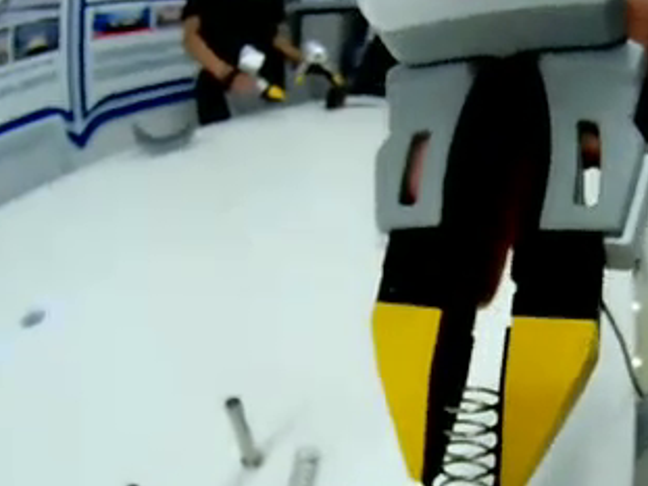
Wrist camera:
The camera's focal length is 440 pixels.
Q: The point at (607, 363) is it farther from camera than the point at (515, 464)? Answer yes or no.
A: yes
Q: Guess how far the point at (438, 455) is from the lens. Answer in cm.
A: The depth is 10.0 centimeters.
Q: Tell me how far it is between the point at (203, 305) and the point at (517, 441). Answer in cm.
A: 40.1 centimeters or so.
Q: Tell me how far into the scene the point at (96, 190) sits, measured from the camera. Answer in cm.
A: 83.5 centimeters from the camera.
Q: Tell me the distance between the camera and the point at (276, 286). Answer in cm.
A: Looks like 47.5 centimeters.
